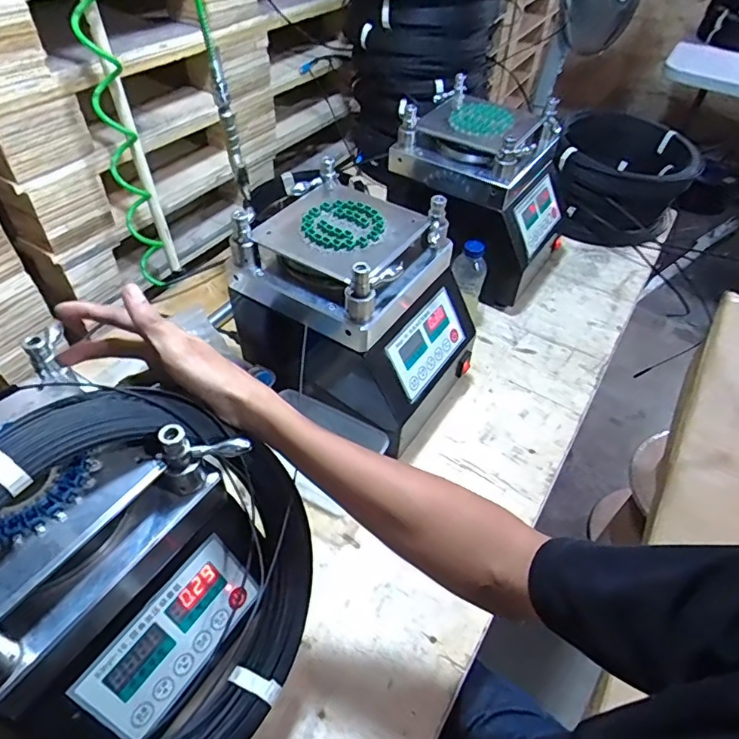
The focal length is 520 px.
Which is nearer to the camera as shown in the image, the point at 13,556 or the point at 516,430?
the point at 13,556

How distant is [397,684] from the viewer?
22.19 inches

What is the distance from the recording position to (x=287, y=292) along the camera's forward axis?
0.632 metres

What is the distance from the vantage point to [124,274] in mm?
1041

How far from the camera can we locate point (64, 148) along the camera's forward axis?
81.9 cm

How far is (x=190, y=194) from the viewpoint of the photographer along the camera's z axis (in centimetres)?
108.9

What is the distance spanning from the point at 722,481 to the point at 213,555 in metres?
0.877

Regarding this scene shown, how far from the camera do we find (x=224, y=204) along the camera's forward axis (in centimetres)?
125.6

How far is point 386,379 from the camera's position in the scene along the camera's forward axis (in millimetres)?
661

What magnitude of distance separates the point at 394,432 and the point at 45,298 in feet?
2.243

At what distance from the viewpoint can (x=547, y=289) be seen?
1033 mm

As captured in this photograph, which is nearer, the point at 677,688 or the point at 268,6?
the point at 677,688

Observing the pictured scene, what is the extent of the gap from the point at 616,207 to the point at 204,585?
3.426ft

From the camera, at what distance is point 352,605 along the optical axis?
24.40 inches

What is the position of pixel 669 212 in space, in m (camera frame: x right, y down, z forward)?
(0.668, -0.350, 1.165)

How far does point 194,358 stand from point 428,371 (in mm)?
360

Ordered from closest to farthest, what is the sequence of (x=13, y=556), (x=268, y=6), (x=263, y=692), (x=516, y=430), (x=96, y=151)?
1. (x=13, y=556)
2. (x=263, y=692)
3. (x=516, y=430)
4. (x=96, y=151)
5. (x=268, y=6)

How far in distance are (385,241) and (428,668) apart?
493 mm

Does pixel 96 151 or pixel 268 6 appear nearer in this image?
pixel 96 151

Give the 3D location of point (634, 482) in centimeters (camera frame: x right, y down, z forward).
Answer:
(68.4, 29.3, 134.8)

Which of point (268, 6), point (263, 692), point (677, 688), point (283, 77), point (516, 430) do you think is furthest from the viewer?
point (283, 77)

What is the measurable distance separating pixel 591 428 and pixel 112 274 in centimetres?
152.4

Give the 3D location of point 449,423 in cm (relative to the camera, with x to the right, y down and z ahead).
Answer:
(12.4, 8.3, 80.6)
